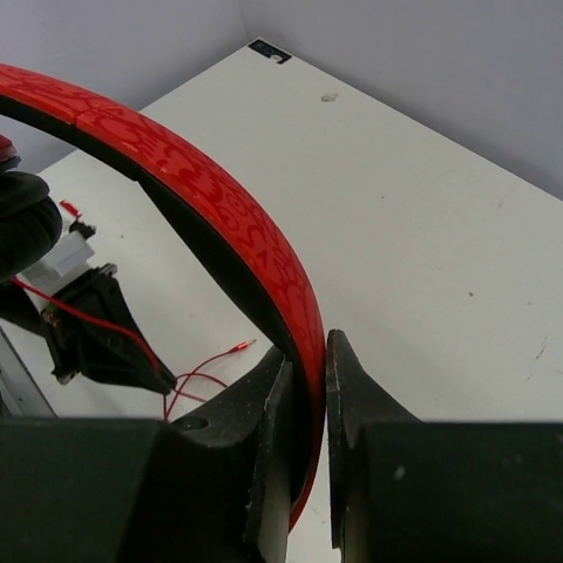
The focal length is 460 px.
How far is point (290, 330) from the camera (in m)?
0.105
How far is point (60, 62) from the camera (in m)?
0.769
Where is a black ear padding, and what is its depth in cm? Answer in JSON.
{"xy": [11, 222], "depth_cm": 11.4}
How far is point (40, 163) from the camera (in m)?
0.835
